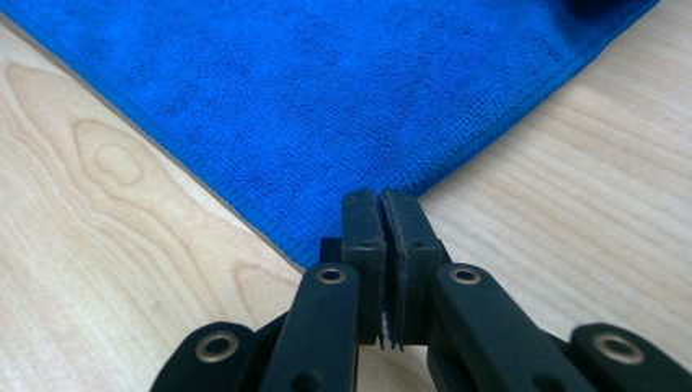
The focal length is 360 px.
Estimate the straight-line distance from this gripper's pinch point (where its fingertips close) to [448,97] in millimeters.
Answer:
48

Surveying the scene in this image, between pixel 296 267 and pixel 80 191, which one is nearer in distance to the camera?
pixel 296 267

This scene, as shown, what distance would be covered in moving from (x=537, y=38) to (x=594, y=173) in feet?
0.176

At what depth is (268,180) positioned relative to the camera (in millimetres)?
108

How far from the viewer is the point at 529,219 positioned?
0.115 m

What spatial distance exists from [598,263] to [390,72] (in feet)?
0.303

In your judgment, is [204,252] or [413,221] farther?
[204,252]

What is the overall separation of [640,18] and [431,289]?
0.541ft

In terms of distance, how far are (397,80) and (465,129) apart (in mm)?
33

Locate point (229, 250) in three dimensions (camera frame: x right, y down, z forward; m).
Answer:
(-0.038, 0.018, 0.117)

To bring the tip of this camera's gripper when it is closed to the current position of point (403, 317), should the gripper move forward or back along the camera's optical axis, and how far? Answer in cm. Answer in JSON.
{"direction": "back", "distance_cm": 3.9}

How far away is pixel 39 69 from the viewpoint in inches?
6.37

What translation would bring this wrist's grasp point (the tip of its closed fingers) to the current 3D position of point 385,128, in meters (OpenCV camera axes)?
(0.004, -0.028, 0.003)

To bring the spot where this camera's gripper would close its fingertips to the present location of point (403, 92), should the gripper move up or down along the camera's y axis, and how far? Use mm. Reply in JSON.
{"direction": "up", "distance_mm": 43}

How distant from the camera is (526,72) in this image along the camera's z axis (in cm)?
12.1

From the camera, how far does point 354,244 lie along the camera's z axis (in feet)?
0.241

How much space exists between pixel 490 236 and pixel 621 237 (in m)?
0.040

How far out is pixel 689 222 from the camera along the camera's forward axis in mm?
111

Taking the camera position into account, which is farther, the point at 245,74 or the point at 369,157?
the point at 245,74

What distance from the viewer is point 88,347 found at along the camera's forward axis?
10.7 cm

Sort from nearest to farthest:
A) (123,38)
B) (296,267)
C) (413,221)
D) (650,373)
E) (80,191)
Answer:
(650,373) < (413,221) < (296,267) < (80,191) < (123,38)

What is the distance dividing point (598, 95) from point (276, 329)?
14.4 cm

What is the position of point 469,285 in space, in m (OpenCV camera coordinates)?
(0.023, 0.017, 0.066)

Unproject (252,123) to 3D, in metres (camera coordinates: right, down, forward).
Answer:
(-0.032, -0.025, 0.123)

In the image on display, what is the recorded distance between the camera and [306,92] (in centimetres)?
12.9

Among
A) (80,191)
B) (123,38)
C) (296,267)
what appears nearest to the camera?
(296,267)

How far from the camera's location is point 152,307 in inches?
4.37
